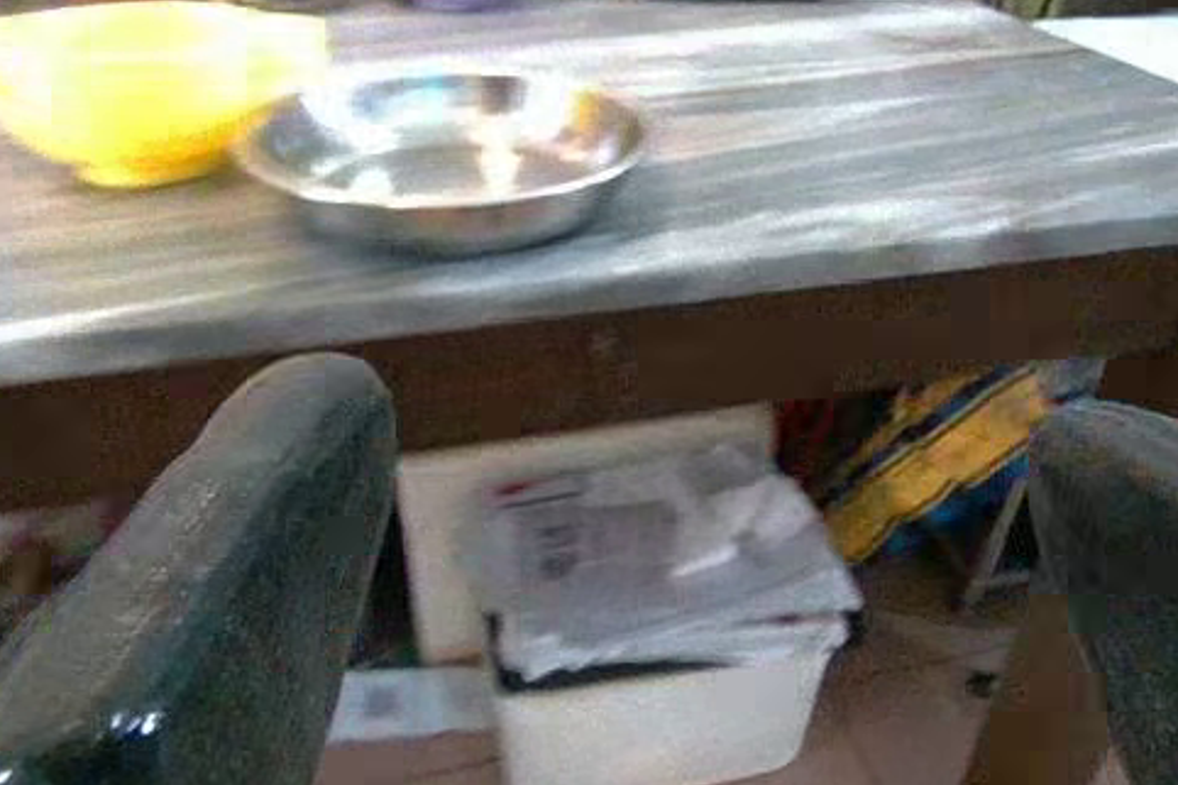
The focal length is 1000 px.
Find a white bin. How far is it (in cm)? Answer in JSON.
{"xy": [614, 744], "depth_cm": 89.8}
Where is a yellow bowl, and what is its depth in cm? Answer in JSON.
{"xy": [135, 91], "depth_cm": 37.4}
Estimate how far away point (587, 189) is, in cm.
35.8
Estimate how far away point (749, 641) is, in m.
0.846
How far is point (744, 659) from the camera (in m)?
0.855
